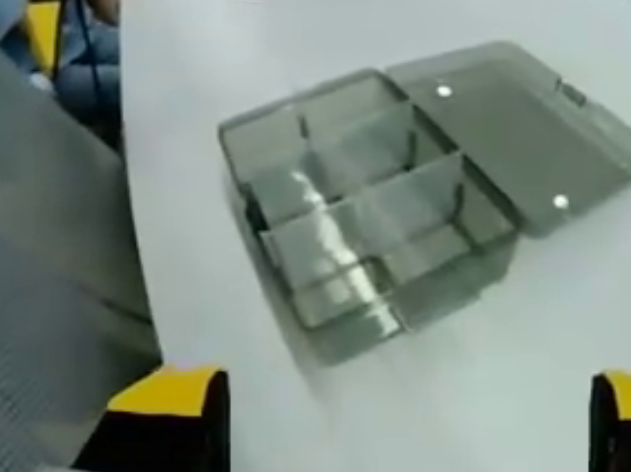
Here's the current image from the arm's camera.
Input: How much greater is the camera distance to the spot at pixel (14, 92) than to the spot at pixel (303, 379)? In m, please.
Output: 0.049 m
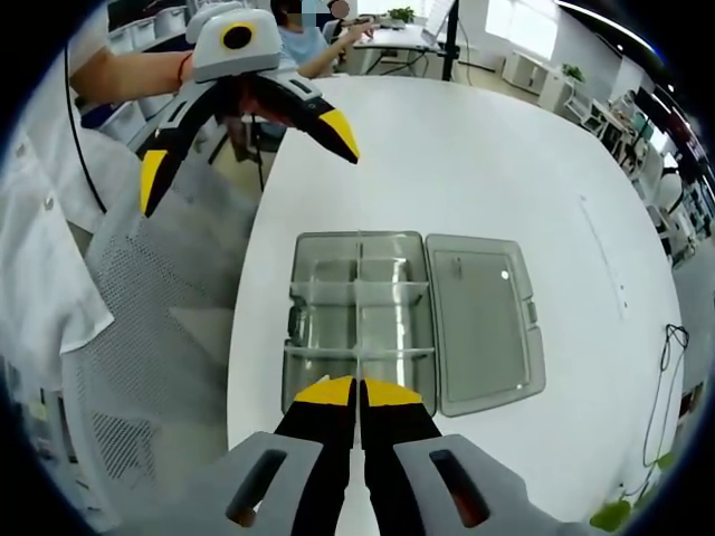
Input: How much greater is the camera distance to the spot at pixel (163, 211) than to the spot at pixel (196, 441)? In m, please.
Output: 0.035 m
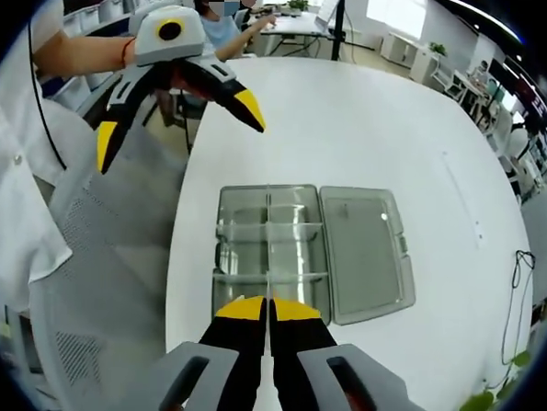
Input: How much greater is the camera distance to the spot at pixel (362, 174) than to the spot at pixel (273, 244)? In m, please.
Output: 0.057 m
